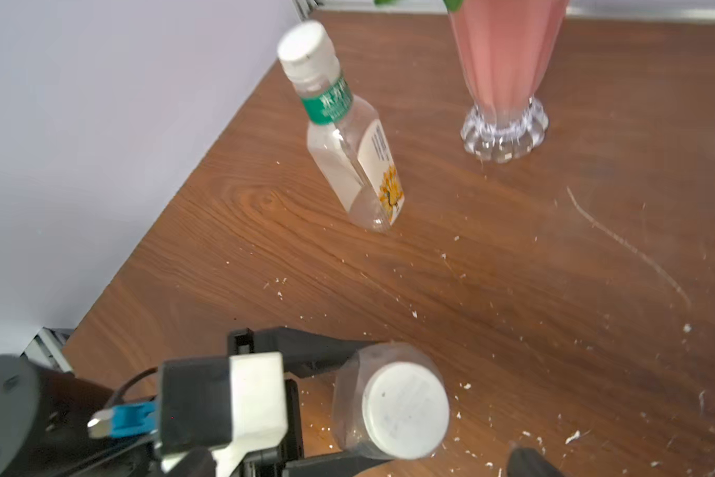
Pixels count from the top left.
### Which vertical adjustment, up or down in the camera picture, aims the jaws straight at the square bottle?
up

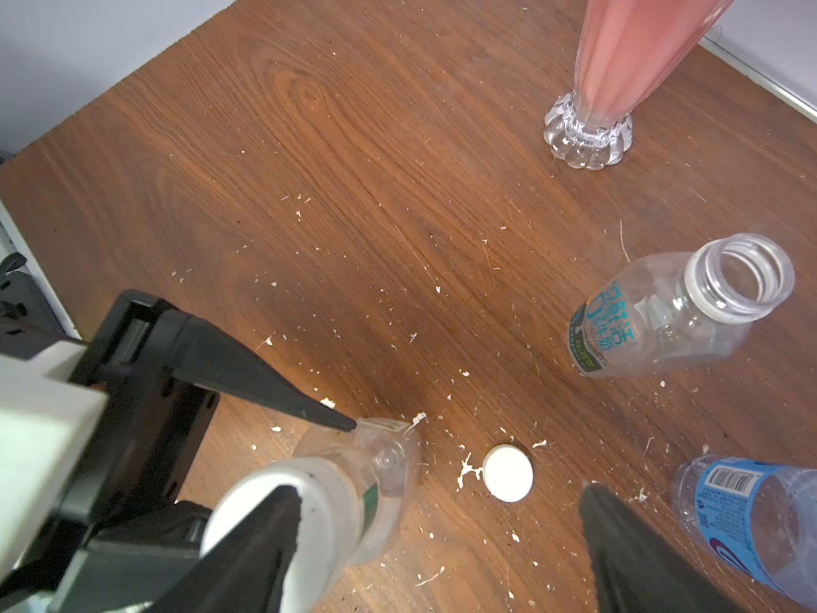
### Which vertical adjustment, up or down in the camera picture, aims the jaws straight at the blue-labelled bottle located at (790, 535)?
down

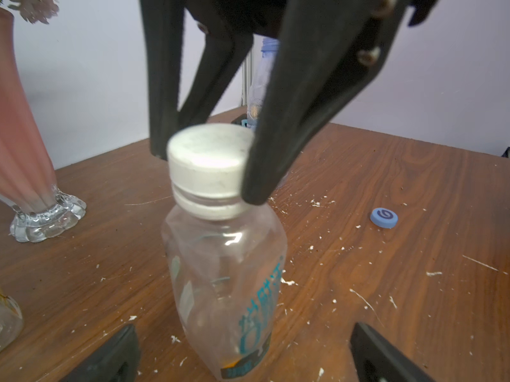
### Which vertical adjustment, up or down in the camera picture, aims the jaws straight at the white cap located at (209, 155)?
up

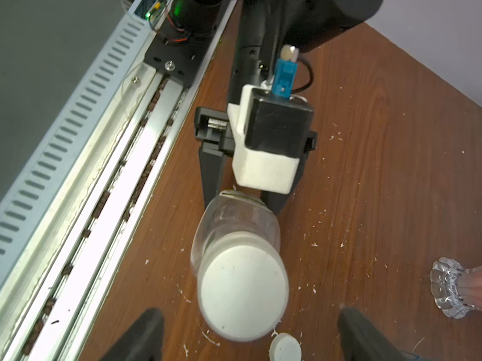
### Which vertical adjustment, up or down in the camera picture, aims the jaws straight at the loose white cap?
down

